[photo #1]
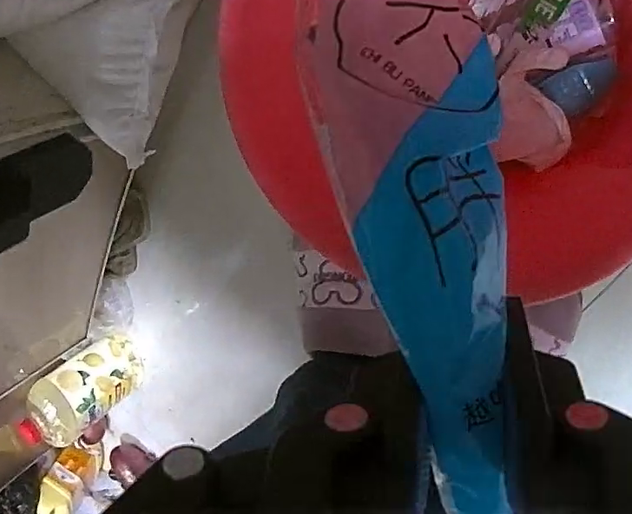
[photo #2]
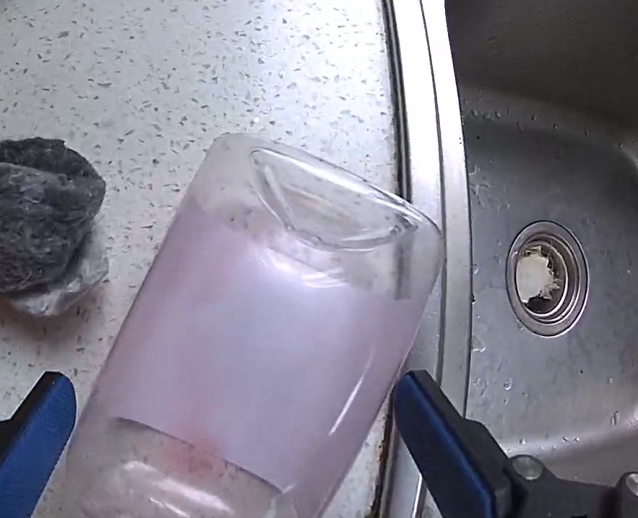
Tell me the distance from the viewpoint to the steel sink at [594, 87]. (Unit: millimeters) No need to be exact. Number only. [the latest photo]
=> 335
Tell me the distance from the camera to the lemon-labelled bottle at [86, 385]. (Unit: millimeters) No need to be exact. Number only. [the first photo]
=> 687
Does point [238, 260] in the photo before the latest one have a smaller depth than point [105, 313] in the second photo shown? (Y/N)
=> N
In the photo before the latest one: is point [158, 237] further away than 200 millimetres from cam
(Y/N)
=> Y
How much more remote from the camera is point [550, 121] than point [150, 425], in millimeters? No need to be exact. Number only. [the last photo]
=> 298
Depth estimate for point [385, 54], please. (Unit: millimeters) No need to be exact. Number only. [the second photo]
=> 160
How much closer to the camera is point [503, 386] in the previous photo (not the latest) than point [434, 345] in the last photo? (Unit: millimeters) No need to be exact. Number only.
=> 58
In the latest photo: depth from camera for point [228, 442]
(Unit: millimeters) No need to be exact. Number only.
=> 91
